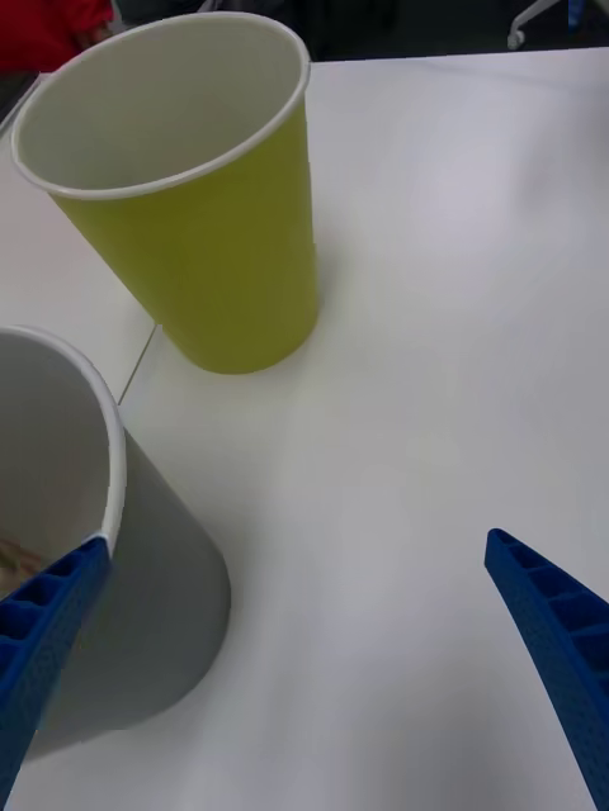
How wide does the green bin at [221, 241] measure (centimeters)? 17.5cm.
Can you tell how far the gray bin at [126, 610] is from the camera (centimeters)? 21.3cm.
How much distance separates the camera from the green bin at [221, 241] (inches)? 13.1in.
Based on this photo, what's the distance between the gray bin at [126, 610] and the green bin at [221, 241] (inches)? 9.1in.
